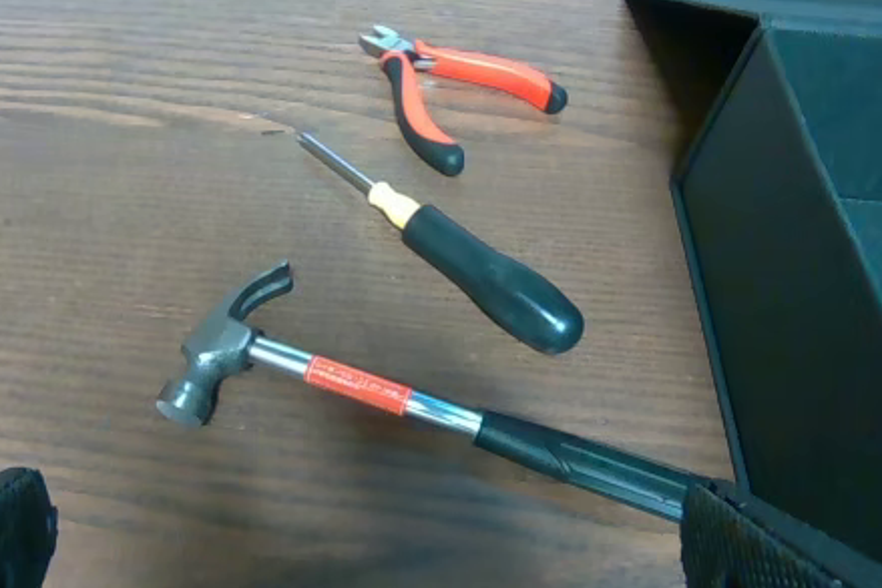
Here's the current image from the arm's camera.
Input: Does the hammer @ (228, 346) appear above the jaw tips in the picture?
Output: yes
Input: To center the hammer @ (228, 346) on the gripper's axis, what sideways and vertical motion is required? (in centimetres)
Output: 5 cm to the left, 4 cm down
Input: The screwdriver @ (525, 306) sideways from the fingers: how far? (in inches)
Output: 2 in to the right
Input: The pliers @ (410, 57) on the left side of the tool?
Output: no
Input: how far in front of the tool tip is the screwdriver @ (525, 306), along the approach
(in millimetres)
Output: 130 mm
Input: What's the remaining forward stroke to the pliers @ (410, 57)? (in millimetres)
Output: 267 mm
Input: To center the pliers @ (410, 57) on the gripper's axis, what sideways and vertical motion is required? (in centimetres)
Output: 2 cm to the right, 3 cm up
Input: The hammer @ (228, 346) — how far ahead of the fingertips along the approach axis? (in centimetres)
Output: 11 cm
